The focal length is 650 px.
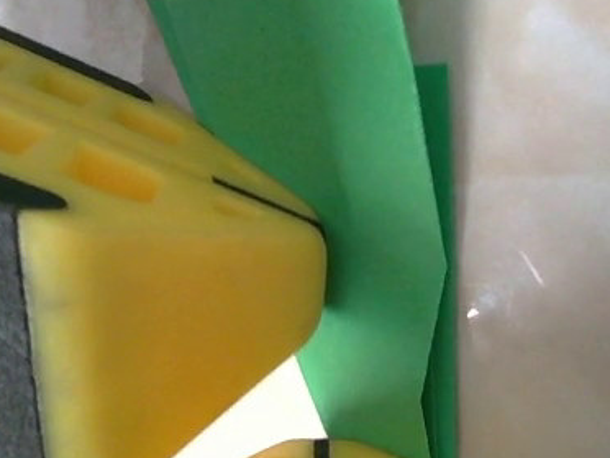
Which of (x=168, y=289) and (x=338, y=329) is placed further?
(x=338, y=329)

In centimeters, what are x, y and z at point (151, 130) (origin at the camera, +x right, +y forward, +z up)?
(-2.2, 9.2, 1.4)

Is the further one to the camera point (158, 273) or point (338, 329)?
point (338, 329)

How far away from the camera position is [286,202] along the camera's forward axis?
0.273 ft

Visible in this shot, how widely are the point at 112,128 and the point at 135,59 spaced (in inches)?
1.36

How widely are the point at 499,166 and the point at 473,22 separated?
0.051 ft

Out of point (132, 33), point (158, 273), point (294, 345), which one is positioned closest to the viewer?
point (158, 273)

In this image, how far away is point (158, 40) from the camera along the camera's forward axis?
106mm

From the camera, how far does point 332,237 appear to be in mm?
83

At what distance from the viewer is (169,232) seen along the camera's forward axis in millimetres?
61

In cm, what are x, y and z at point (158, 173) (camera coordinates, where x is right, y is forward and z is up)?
(-1.6, 7.2, 0.6)

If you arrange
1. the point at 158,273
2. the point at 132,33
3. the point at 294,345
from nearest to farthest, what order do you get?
the point at 158,273 < the point at 294,345 < the point at 132,33

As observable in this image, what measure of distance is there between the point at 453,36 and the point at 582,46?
0.01 metres

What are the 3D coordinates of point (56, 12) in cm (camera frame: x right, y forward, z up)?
(-4.8, 12.7, 4.2)

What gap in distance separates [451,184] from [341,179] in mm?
14

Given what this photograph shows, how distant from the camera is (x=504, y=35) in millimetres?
66

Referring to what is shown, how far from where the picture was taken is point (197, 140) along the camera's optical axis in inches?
3.63

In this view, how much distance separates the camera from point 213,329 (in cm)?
6.8

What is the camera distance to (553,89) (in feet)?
0.21

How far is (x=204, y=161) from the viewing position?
0.09 metres

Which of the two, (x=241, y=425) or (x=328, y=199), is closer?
(x=328, y=199)

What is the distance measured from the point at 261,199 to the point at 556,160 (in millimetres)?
35
